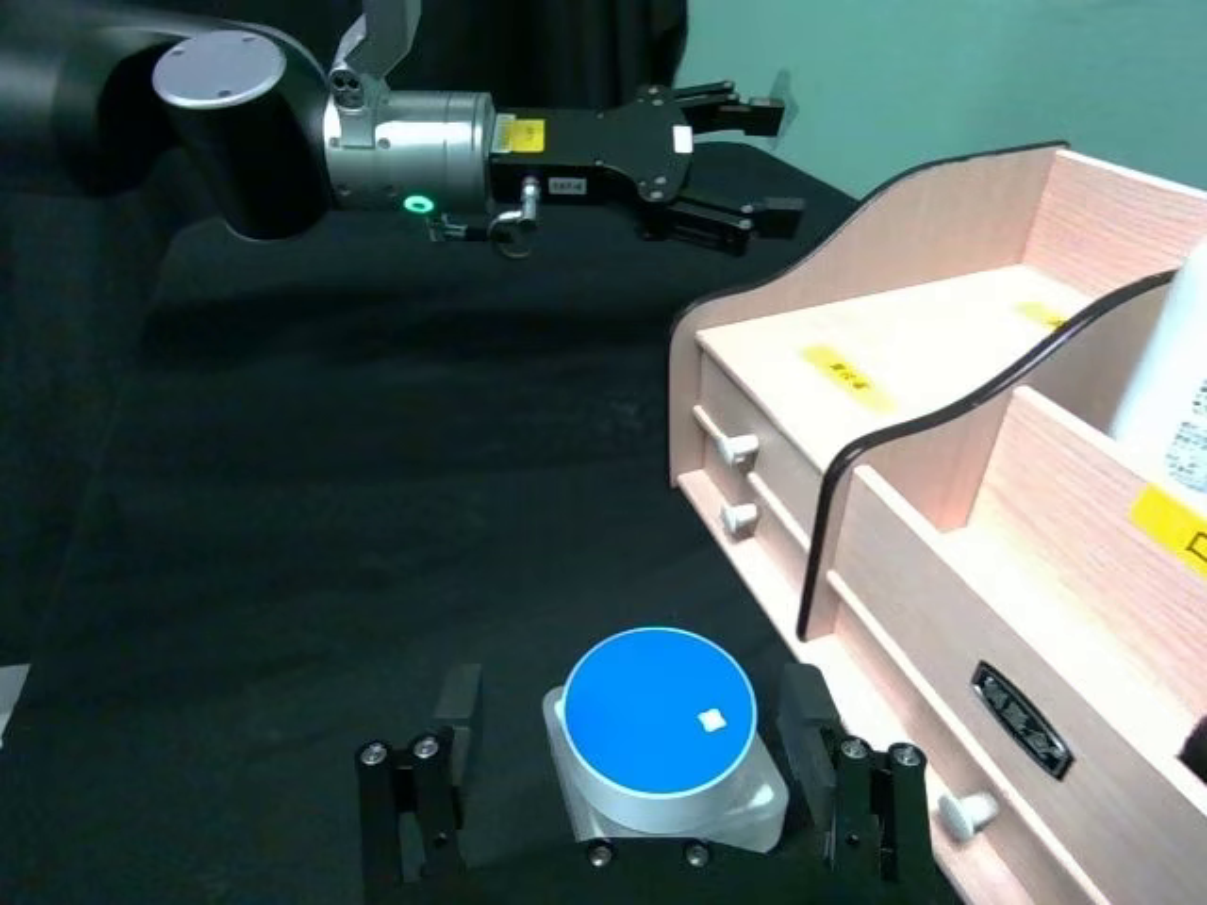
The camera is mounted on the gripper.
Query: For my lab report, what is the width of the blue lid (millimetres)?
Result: 51 millimeters
